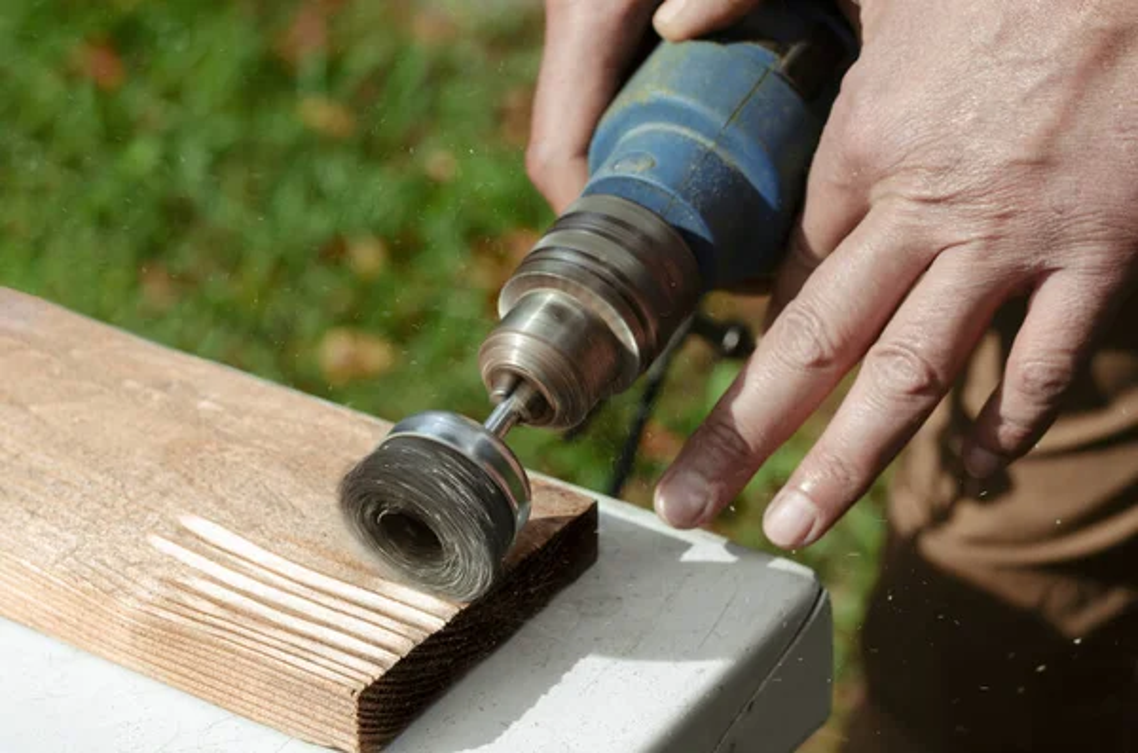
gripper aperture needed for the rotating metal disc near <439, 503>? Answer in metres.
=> 0.043m
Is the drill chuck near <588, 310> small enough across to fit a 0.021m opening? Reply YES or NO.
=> NO
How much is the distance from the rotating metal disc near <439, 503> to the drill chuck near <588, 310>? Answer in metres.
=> 0.075m
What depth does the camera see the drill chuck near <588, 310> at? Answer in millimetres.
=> 554mm
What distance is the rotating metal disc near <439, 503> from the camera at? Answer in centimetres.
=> 50.9cm
